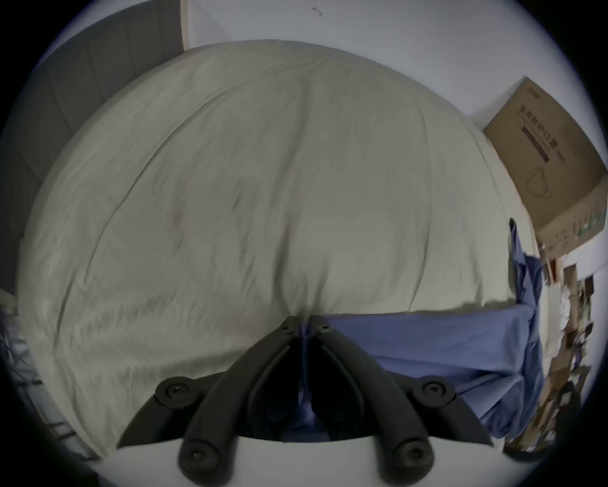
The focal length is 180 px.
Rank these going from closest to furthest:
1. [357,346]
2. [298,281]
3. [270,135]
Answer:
[357,346] < [298,281] < [270,135]

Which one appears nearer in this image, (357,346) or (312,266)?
(357,346)

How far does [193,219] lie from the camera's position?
0.346 feet

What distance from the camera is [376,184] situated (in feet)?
0.455

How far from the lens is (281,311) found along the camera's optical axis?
96 millimetres

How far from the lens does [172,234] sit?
3.92 inches

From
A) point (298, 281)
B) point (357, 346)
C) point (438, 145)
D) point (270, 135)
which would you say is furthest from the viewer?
point (438, 145)

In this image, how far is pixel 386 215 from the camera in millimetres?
129

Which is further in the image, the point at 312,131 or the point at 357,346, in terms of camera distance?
the point at 312,131

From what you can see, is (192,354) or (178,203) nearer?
(192,354)

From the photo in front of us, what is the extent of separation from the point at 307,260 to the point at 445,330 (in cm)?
13.4

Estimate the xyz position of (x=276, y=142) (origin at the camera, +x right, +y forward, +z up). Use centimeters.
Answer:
(-2.4, 13.9, 8.8)

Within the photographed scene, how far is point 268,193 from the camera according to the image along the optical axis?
0.392 ft

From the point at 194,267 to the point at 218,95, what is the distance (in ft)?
0.728

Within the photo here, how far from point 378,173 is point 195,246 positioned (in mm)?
155

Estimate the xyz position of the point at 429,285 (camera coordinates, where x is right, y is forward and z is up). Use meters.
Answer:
(0.096, 0.114, -0.032)

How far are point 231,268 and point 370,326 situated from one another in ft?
0.314

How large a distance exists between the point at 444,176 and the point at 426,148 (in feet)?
0.158

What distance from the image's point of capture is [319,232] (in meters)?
0.115

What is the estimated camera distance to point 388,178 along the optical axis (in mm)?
144

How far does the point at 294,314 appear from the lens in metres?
0.096

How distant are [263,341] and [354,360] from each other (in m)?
0.043

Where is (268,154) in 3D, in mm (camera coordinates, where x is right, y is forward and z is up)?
(-29, 132, 72)
